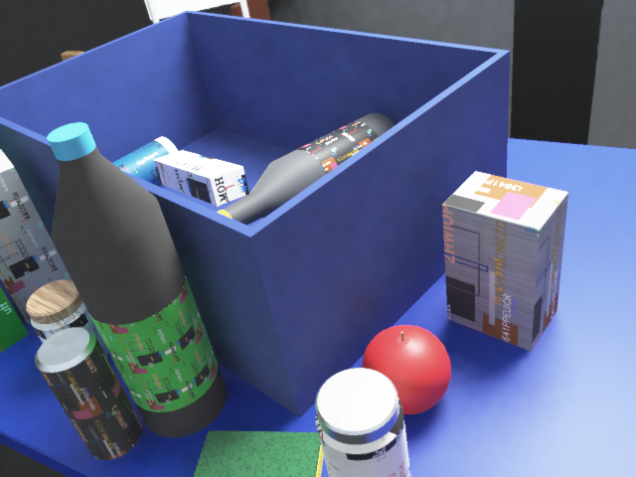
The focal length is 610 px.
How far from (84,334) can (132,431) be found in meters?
0.116

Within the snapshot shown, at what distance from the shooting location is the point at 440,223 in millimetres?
686

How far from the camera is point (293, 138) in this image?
102.2 centimetres

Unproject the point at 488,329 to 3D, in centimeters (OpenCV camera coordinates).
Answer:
(17.8, 9.5, 63.8)

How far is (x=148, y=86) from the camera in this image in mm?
1029

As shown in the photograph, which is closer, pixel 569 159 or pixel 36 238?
pixel 36 238

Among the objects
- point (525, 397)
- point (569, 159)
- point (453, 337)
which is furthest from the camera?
point (569, 159)

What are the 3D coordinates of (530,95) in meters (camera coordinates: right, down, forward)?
(0.806, -0.542, 2.326)

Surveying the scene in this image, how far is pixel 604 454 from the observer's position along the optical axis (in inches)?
20.32

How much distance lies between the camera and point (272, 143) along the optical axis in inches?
42.12

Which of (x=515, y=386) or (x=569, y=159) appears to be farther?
(x=569, y=159)

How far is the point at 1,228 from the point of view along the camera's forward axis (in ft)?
2.331

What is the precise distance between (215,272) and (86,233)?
12.5 centimetres

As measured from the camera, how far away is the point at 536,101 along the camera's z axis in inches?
91.68

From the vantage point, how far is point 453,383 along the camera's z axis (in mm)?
601

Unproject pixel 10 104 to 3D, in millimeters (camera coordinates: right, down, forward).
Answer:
(-440, -191, 875)

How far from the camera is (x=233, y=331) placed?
23.43 inches

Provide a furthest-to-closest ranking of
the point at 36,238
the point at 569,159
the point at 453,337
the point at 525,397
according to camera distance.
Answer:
the point at 569,159
the point at 36,238
the point at 453,337
the point at 525,397

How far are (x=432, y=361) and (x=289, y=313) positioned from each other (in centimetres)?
13.4

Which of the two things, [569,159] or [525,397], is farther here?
[569,159]

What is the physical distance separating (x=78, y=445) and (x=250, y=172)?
0.520 m

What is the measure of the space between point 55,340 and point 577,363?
0.489m

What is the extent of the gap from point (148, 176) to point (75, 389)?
0.508 m
